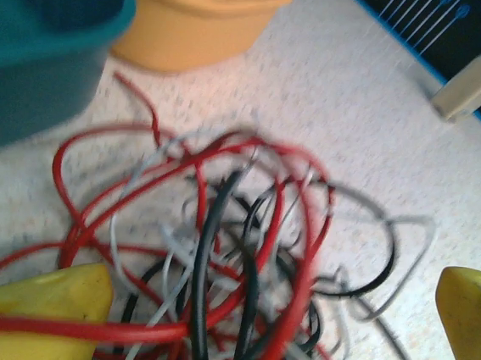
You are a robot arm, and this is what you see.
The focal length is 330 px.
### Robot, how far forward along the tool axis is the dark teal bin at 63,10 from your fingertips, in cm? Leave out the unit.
12.6

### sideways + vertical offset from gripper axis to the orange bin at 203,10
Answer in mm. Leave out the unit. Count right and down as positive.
[-39, -65]

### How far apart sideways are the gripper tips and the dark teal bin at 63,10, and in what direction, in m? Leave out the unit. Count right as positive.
-0.115

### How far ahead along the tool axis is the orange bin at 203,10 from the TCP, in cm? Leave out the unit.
13.1

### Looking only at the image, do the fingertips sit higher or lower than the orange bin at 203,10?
lower

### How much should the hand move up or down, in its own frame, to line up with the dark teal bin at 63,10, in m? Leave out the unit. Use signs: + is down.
-0.066

